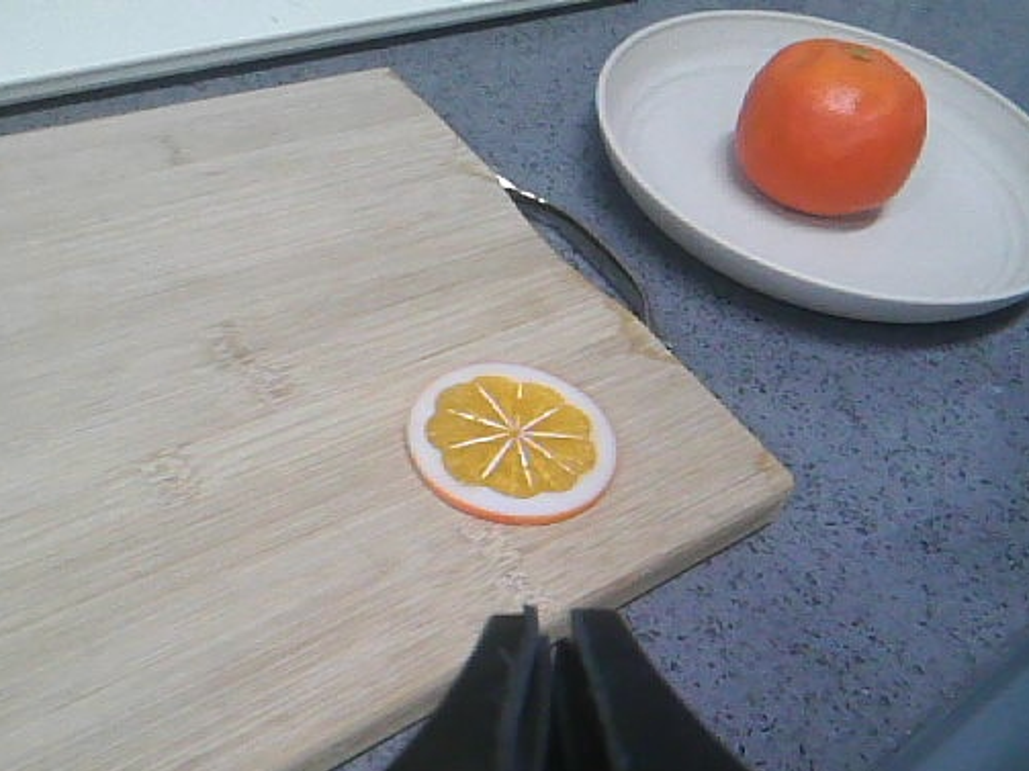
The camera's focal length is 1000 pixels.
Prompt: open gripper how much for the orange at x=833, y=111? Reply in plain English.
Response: About 2.7 in, judging by the image.

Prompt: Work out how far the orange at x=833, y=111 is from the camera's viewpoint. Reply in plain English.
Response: The camera is 14.5 in from the orange at x=833, y=111.

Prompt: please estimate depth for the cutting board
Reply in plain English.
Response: Somewhere near 9.4 in.

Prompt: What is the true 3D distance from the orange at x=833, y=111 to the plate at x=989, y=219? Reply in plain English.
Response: I get 4.0 in.

